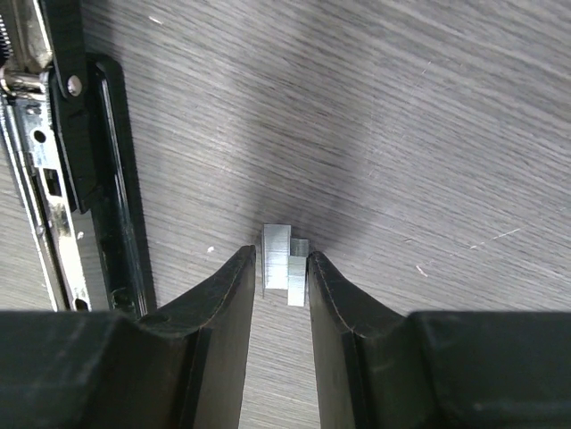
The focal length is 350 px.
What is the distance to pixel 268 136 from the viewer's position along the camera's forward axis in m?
0.13

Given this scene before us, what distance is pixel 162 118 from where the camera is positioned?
12.9cm

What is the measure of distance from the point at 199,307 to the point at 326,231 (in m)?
0.08

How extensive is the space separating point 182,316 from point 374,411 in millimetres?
44

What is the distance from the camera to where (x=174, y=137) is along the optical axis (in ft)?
0.43

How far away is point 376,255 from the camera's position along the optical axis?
155 mm

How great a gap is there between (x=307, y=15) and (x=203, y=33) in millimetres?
34

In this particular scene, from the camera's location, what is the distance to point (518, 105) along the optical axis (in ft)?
0.39

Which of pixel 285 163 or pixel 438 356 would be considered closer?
pixel 438 356

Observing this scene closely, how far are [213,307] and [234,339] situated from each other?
0.01 metres

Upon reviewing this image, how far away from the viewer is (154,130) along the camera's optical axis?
13.1 cm

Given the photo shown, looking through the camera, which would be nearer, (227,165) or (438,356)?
(438,356)

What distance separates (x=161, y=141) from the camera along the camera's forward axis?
0.436 ft

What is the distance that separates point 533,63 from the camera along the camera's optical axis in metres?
0.11

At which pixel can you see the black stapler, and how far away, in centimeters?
(80, 134), 11.1 centimeters

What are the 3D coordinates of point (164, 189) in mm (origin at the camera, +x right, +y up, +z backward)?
(-50, 10, -143)

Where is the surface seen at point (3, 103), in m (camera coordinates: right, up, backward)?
(-0.083, 0.032, -0.101)

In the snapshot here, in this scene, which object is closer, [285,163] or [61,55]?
[61,55]
